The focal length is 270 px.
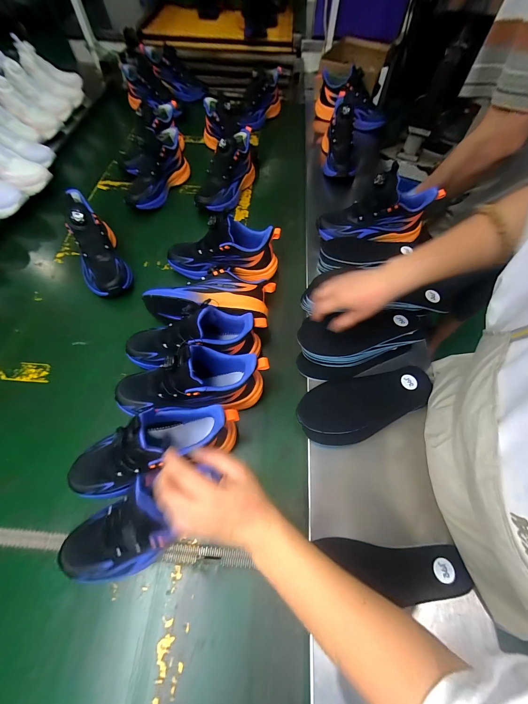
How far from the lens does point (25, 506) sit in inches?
16.44

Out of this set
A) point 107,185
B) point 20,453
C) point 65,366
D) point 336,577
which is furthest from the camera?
point 107,185

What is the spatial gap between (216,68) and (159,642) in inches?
80.67

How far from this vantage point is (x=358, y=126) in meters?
0.933

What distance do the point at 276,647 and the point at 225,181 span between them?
0.922 m

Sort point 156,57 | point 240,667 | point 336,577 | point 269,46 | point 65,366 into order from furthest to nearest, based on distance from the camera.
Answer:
point 269,46 > point 156,57 > point 65,366 > point 240,667 > point 336,577

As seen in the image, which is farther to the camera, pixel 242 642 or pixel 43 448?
pixel 43 448

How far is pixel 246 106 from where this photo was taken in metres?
0.990

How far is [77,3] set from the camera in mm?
1159

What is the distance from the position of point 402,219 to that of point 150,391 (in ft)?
2.107

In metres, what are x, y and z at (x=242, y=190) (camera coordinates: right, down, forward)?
(-0.063, -0.475, 0.786)

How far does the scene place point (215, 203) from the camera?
710mm

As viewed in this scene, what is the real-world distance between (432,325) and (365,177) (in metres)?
0.985

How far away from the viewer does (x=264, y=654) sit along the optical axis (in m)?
0.335

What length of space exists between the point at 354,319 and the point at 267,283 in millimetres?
247

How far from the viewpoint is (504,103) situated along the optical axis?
47.5 cm

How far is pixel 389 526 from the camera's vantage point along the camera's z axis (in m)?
0.582

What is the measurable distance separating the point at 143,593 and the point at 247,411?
0.949 ft

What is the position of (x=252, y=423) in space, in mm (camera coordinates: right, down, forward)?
(-20, 127, 475)

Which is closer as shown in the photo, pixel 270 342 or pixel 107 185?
pixel 270 342

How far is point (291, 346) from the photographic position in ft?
1.762

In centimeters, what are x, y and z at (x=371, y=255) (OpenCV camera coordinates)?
(23.1, -20.7, 57.7)
